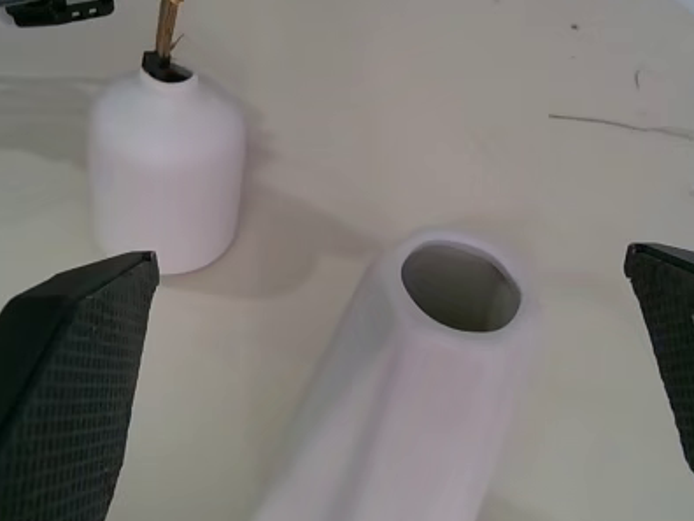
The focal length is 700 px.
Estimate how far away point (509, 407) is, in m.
0.18
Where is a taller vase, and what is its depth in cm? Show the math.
Location: (167, 135)
Edges: (89, 159), (243, 169)
Size in the image = sqrt((243 - 89)^2 + (169 - 159)^2) = 154 px
True size ≈ 6.7 cm
Distance = focal length * true size / size in the image = 700 * 6.7 / 154 = 30.5 cm
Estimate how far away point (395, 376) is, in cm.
17.0
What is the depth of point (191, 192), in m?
0.30
